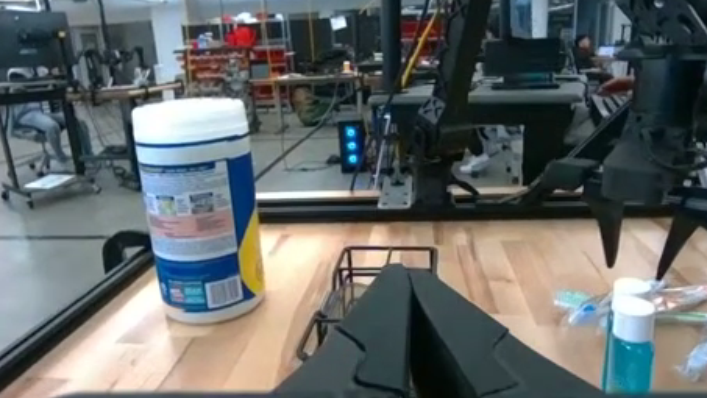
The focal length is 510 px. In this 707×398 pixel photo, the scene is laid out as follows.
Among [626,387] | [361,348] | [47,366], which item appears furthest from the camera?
[47,366]

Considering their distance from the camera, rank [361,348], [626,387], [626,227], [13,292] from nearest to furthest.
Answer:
[361,348]
[626,387]
[626,227]
[13,292]

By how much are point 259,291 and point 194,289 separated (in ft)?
0.222

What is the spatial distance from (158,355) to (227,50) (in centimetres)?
449.0

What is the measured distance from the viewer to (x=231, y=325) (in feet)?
1.604

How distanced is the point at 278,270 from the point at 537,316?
0.295 metres

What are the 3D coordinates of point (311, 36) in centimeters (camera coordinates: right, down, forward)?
(-38.9, -149.7, 467.0)

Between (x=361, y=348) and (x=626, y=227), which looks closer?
(x=361, y=348)

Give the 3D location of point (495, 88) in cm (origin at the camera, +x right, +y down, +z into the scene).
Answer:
(31.6, -24.7, 112.2)

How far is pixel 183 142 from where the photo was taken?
44.6 cm

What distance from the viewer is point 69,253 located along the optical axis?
2.586m

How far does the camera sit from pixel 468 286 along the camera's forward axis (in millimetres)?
542

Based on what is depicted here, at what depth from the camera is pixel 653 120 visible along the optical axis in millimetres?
444

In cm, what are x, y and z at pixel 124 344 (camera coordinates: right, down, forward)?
(-21.3, 13.5, 46.9)

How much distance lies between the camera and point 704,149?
1.452 ft

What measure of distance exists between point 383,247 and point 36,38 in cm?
344.6

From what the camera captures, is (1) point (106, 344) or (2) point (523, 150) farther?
(2) point (523, 150)

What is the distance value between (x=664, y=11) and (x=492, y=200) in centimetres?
37.2

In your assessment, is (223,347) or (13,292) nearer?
(223,347)

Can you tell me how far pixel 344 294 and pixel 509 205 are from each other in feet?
1.034

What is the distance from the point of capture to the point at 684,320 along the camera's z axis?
0.451m

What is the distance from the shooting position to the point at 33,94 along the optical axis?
3.215m

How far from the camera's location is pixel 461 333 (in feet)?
0.243
